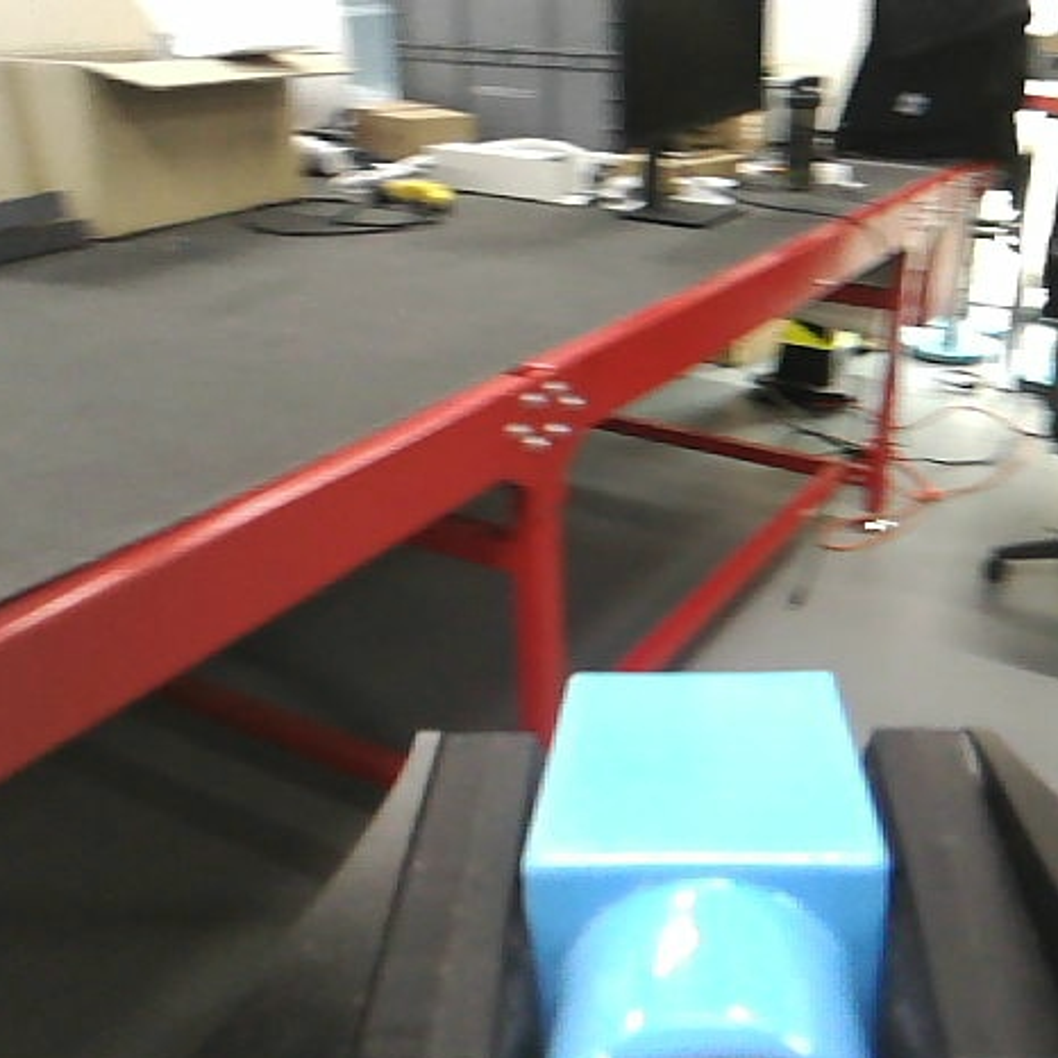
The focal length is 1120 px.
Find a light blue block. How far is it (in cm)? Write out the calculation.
Location: (707, 829)
Edge pixels: (523, 880), (886, 880)
Size in the image = 886 − 523 = 363 px
Physical size ≈ 2.9 cm
Depth = focal length × physical size ÷ size in the image = 1120 × 2.9 ÷ 363 = 8.9 cm
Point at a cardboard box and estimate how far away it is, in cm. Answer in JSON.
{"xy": [393, 130], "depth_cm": 224.0}
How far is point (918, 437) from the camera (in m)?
3.016
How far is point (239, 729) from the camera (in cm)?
190.9
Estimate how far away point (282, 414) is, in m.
0.934
